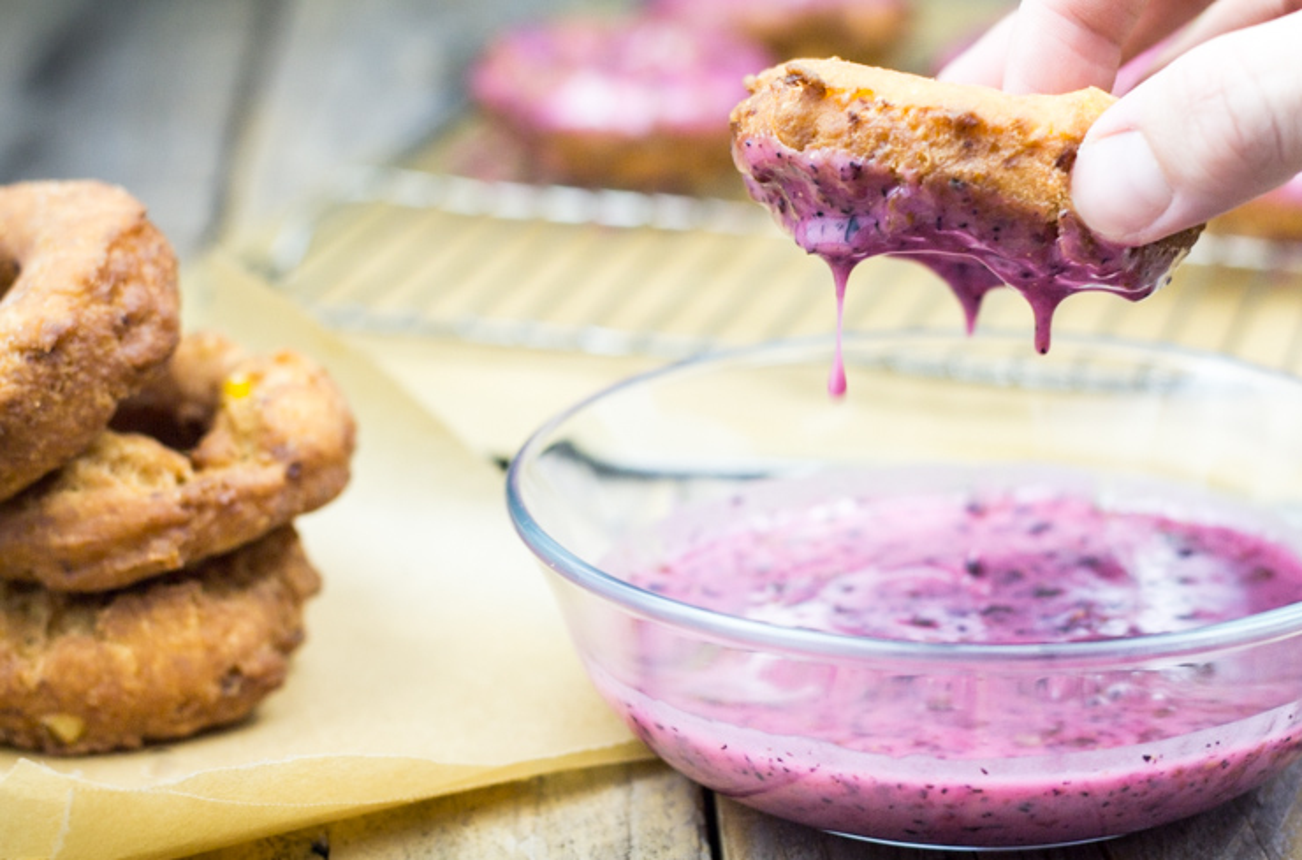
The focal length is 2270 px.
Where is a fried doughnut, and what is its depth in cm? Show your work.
Pixel: (936, 180)
Edges: (732, 113), (1179, 257)
Span in pixels = √((1179 - 732)² + (257 - 113)²) = 470 px
True span ≈ 7.2 cm
Distance from the camera = focal length × true span / span in pixels = 2270 × 7.2 / 470 = 34.8 cm
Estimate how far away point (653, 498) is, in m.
0.459
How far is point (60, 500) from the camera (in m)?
0.386
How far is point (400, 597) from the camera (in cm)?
45.9
